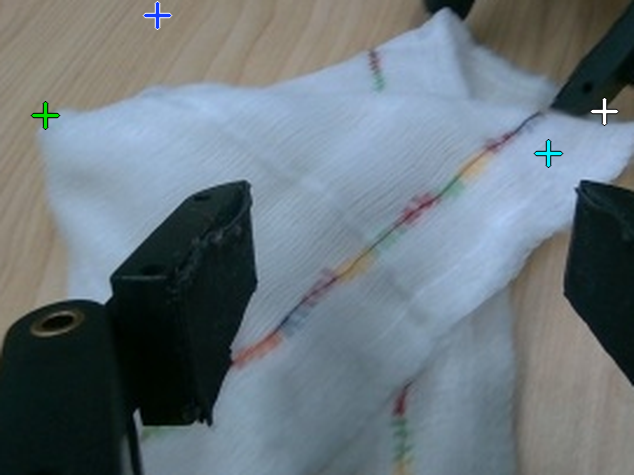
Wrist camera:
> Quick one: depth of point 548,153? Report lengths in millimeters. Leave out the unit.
121
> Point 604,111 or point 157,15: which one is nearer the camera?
point 604,111
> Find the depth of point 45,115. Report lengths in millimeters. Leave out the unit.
202
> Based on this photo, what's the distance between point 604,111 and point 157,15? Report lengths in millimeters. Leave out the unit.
184
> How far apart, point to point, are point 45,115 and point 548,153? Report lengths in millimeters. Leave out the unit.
180
